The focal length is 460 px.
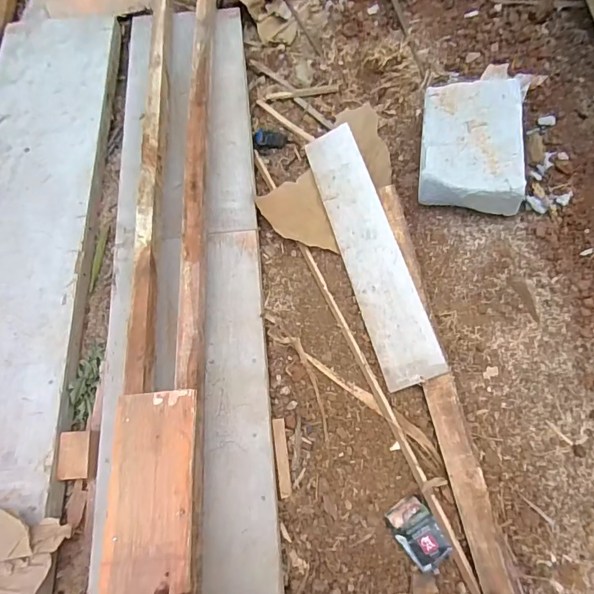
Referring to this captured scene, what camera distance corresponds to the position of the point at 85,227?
99.5 centimetres

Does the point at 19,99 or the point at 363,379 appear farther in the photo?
the point at 19,99

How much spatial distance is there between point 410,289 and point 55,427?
0.69 meters

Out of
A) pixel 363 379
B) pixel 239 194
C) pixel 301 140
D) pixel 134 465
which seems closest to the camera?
pixel 134 465

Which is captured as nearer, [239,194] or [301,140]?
[239,194]

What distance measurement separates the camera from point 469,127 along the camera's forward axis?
2.950 ft

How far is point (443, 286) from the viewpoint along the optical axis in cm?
93.0

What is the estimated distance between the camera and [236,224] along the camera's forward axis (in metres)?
0.97

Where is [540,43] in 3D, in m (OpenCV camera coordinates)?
(0.570, -0.594, 1.036)

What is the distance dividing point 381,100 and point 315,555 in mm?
1002

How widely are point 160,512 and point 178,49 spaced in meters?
1.08

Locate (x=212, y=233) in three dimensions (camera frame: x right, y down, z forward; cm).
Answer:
(-17.6, -13.3, 95.2)

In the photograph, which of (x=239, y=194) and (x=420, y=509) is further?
(x=239, y=194)

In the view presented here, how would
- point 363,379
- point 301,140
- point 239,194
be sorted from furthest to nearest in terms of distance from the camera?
1. point 301,140
2. point 239,194
3. point 363,379

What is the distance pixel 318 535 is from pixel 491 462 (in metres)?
0.33

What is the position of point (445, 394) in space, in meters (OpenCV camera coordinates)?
(0.271, 0.177, 0.821)

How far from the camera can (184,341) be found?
0.77m

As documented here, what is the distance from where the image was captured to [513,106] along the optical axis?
0.89 meters

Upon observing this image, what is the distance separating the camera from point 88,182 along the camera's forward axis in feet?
3.40

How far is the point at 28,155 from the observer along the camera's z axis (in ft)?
3.52

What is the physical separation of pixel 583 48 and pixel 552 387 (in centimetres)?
77.0

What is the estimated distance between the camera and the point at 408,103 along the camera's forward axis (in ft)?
3.56

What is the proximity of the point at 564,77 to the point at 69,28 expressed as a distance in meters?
1.27
